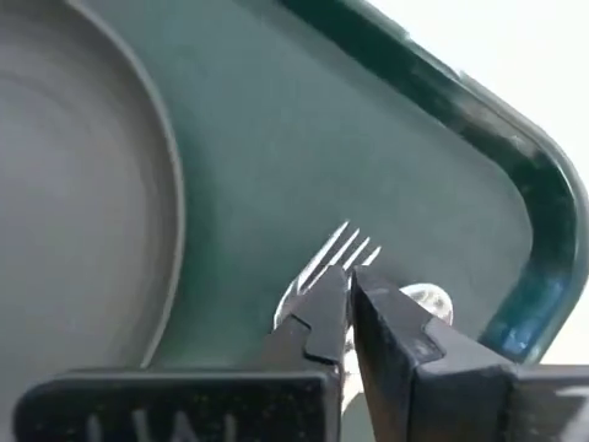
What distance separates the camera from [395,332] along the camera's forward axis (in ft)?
0.229

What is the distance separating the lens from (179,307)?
21.7 cm

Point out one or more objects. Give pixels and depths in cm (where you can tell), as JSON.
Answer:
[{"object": "fork tines", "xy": [352, 249], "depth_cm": 22.0}, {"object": "spoon bowl", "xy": [426, 298]}]

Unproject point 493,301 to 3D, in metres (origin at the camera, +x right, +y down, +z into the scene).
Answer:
(0.112, 0.045, 0.218)

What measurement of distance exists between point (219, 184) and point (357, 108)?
89 millimetres

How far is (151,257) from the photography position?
0.713ft

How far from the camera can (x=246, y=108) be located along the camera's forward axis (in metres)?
0.229

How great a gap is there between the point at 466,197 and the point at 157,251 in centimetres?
17.2

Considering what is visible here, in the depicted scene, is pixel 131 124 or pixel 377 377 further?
pixel 131 124

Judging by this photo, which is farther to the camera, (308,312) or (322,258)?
(322,258)

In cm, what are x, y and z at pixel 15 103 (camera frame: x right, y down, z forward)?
(-15.3, -6.4, 22.7)

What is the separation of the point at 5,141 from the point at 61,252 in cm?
6.8

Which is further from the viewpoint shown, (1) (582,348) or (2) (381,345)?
(1) (582,348)

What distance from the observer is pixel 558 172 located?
0.726 ft

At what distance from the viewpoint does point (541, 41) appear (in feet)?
0.755

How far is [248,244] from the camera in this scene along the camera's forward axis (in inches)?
8.68

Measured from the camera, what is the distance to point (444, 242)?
0.218 metres

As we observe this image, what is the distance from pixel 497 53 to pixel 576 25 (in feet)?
0.178
